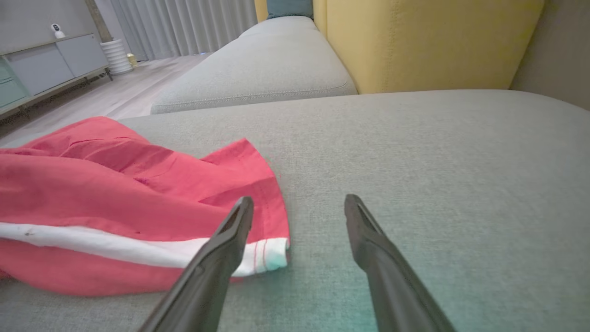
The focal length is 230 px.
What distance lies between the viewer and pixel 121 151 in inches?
8.09

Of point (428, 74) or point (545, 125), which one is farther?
point (428, 74)

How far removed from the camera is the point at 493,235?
0.145m

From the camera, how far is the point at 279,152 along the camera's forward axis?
23.2 cm

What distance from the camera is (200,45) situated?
3257 millimetres

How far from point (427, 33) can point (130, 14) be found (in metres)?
4.156

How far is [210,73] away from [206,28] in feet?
10.720

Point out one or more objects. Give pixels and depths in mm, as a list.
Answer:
- pale wooden floor (115, 92): 2077 mm
- low grey cabinet (46, 60): 1819 mm
- mustard-yellow backrest (428, 41): 420 mm

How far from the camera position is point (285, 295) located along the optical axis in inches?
5.15

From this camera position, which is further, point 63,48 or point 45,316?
point 63,48

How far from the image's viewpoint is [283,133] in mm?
264

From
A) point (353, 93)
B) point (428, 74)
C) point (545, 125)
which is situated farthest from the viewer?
point (353, 93)

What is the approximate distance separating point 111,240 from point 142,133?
0.222 m

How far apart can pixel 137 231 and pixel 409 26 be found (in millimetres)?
527

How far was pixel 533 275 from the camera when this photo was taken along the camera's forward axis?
0.407 feet

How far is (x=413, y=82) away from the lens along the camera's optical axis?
469 mm

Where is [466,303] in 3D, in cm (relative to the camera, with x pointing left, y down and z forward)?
(-9.2, 6.4, 11.9)

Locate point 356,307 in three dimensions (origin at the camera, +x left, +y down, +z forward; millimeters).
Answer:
(-33, 67, 123)
